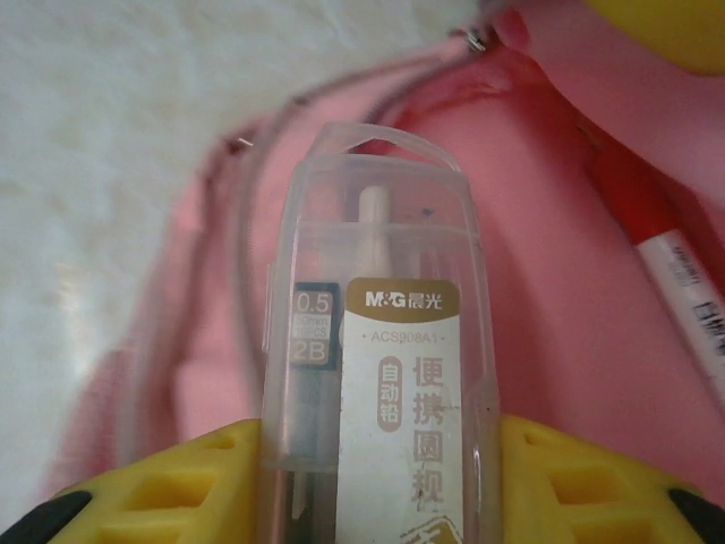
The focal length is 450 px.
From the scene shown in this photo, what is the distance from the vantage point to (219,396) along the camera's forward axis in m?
0.21

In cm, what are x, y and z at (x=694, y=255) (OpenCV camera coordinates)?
(11.5, -0.7, 15.3)

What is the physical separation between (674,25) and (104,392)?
0.761ft

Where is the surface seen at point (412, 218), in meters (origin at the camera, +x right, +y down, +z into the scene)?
(0.011, -0.013, 0.095)

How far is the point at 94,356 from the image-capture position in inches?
8.17

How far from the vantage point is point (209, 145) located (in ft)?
0.82

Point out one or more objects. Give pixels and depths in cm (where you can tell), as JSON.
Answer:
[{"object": "clear plastic case", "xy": [385, 285]}, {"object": "red pen", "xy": [668, 285], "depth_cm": 15.6}, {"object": "pale bench", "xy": [114, 113], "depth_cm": 25.0}]

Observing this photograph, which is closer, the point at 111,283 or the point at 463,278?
the point at 463,278

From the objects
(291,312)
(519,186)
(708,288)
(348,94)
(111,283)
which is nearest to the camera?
(291,312)

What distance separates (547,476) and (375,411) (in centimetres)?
2.8

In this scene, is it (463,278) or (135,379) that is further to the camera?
(135,379)

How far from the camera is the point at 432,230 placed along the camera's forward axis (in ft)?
0.31

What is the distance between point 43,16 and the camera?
0.872 ft

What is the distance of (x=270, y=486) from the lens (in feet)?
0.21

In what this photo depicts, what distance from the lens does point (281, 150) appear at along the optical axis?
0.25 meters

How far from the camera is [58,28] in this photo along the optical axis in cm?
26.4

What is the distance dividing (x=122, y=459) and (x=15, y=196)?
14.7cm

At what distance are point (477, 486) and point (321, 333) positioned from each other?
0.118 ft
